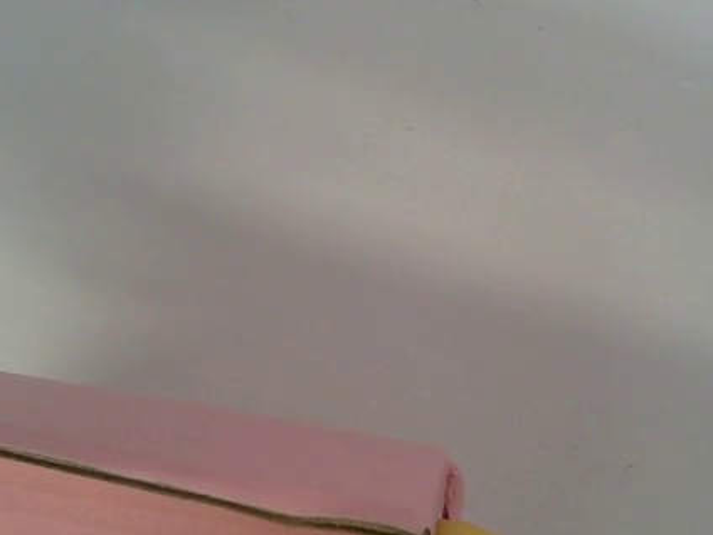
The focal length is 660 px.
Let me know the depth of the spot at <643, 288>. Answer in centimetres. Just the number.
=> 21.6
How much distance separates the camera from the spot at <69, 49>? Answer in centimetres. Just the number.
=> 30.5
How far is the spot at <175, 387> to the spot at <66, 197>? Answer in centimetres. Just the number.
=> 9.5
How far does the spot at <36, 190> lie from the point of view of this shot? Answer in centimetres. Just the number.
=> 27.1
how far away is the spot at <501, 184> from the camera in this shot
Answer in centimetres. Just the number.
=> 24.3
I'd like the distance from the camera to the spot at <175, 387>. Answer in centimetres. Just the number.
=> 22.4
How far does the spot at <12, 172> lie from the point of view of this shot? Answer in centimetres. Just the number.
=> 27.7
